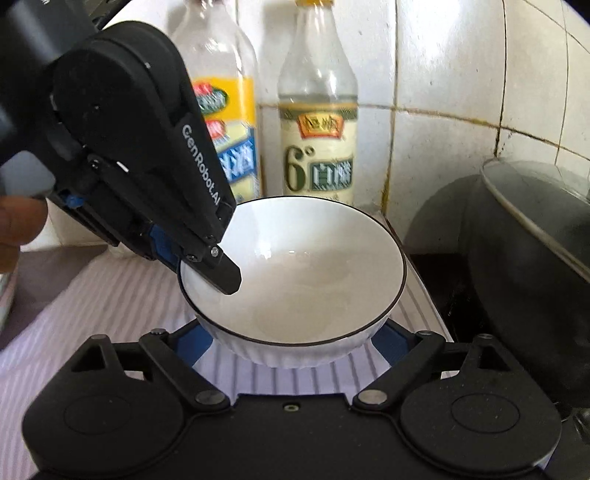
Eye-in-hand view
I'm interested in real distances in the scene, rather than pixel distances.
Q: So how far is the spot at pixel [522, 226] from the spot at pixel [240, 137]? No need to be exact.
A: 8 in
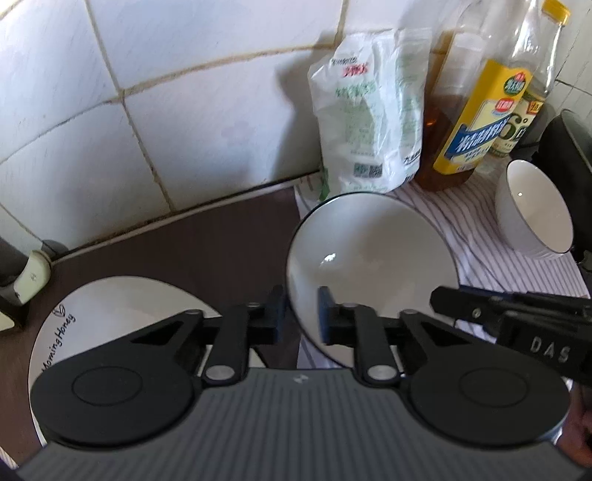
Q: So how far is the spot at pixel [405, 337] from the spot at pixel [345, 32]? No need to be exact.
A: 7 in
